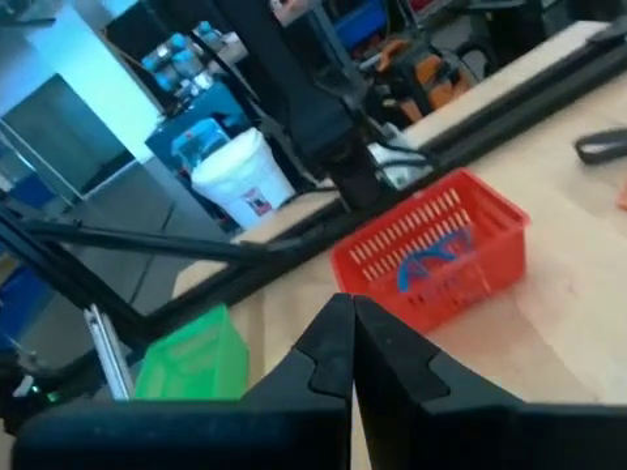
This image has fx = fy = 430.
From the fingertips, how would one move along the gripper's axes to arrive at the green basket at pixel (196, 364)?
Roughly 14.5cm left, 24.4cm down and 29.9cm forward.

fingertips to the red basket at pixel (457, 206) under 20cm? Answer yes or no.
No.

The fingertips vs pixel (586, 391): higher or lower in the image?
In the image, the fingertips appear higher than pixel (586, 391).

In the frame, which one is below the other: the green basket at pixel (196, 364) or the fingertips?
The green basket at pixel (196, 364) appears below the fingertips in the frame.

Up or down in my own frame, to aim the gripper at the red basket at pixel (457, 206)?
You'd move down.

